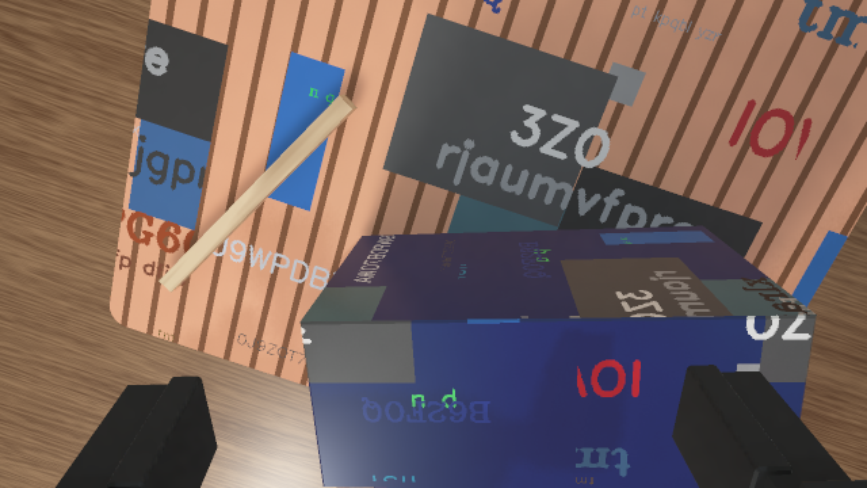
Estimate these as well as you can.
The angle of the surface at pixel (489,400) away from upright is 90 degrees.
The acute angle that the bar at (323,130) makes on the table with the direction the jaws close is 42 degrees.
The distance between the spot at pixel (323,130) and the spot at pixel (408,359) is 12.7 cm.
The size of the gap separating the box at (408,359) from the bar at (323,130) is 4.7 cm.
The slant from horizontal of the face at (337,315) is 89 degrees.
